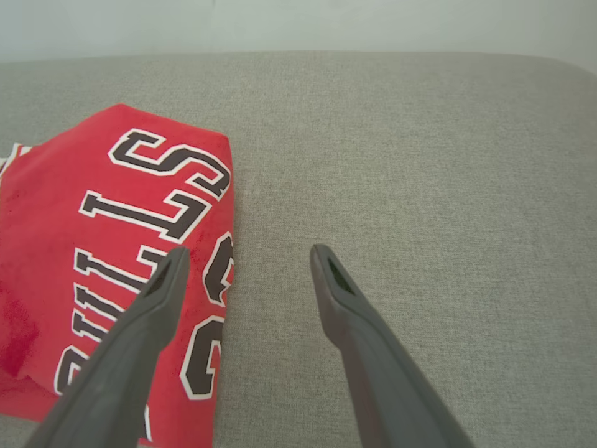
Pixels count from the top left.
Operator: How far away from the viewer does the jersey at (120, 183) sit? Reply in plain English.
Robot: From the lens, the jersey at (120, 183) is about 149 millimetres away.
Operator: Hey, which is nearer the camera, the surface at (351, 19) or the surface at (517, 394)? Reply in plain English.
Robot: Comparing the surface at (351, 19) with the surface at (517, 394), the nearer to the camera is the surface at (517, 394).
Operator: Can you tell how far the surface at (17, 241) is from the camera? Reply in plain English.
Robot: The distance between the lens and the surface at (17, 241) is 154 millimetres.
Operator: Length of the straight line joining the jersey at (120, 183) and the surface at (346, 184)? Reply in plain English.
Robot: The Euclidean distance from the jersey at (120, 183) to the surface at (346, 184) measures 156 millimetres.
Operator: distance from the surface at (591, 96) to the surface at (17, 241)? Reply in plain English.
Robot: Measured in 3D, the distance from the surface at (591, 96) to the surface at (17, 241) is 515 millimetres.
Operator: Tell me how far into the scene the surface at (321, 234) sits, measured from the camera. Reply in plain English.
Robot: In camera coordinates, the surface at (321, 234) has a depth of 213 millimetres.
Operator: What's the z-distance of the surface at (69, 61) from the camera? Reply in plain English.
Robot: Measured from the camera, the surface at (69, 61) is 341 millimetres away.
